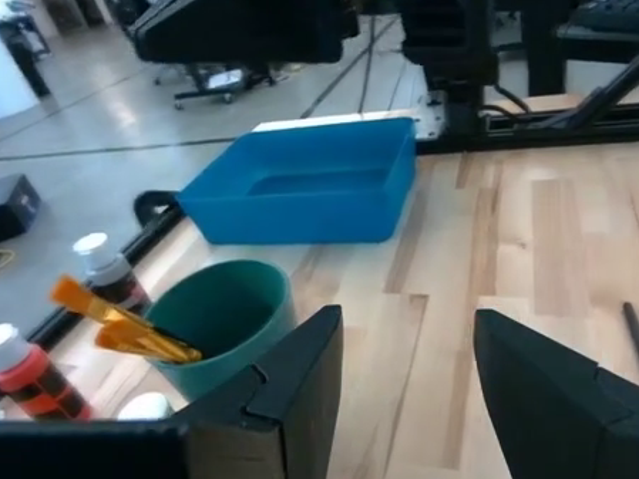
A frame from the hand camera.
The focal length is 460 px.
Q: Could you tell me how far apart the spot at pixel column 561, row 455 and the spot at pixel column 219, row 449 really are? Reply in plain English.
A: A string stretched from the spot at pixel column 561, row 455 to the spot at pixel column 219, row 449 would measure 0.05 m.
Q: Which object lies further away from the lens, the spot at pixel column 561, row 455 or the spot at pixel column 217, row 128? Reply in plain English.
A: As for the spot at pixel column 561, row 455 and the spot at pixel column 217, row 128, the farther away is the spot at pixel column 217, row 128.
Q: Give me the depth of the spot at pixel column 69, row 313. Reply in plain English.
A: As far as I can tell, the spot at pixel column 69, row 313 is 0.50 m from the camera.
Q: Work out how far the spot at pixel column 478, row 418 is from the camera's viewpoint. Reply in plain English.
A: The spot at pixel column 478, row 418 sits 0.29 m from the camera.
Q: Which is farther away in this picture, the spot at pixel column 36, row 71 or the spot at pixel column 589, row 428? Reply in plain English.
A: Of the spot at pixel column 36, row 71 and the spot at pixel column 589, row 428, the camera is farther from the spot at pixel column 36, row 71.
